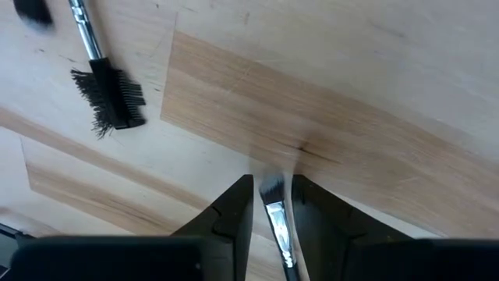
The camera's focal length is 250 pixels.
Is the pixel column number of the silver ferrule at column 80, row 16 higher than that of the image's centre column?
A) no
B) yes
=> A) no
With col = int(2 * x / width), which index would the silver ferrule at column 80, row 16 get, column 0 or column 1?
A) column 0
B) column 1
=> A) column 0
